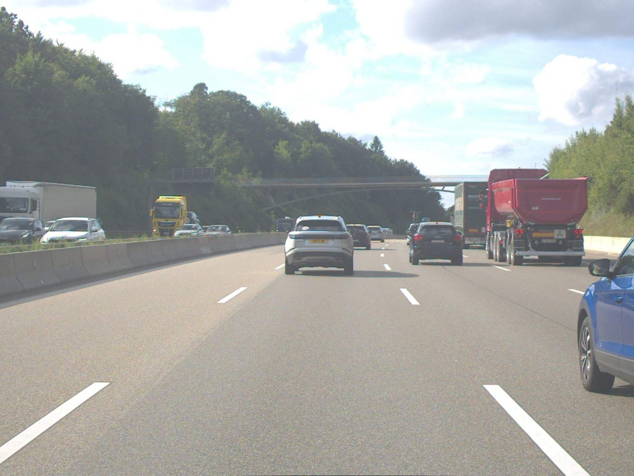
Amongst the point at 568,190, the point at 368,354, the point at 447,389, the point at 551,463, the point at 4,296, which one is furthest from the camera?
the point at 568,190

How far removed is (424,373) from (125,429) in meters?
4.54

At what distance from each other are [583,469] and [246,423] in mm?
2809

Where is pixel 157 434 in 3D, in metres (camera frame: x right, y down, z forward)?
(-1.13, 1.38, 9.62)

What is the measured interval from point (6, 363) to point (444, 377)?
464 cm

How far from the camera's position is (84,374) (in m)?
13.2

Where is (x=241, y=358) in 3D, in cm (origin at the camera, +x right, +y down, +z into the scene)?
(-82, 130, 1474)

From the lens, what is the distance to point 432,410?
10900mm

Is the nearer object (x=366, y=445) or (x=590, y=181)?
(x=366, y=445)

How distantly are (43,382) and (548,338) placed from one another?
7473 mm

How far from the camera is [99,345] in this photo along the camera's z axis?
16288mm

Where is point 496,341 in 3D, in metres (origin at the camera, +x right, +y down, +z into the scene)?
(2.24, 1.28, 16.92)

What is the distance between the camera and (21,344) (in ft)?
53.7

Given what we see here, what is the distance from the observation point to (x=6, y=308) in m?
22.6

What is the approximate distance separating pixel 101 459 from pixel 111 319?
11758 mm

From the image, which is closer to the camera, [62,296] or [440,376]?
[440,376]

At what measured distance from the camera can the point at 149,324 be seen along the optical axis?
1942cm

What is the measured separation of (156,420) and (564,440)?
3.06 metres

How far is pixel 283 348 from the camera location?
52.6ft

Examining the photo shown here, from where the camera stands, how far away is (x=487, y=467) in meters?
8.49

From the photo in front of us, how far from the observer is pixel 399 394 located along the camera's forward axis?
39.0 feet

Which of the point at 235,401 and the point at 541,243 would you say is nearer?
the point at 235,401

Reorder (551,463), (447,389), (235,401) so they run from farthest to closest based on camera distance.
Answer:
(447,389) > (235,401) > (551,463)
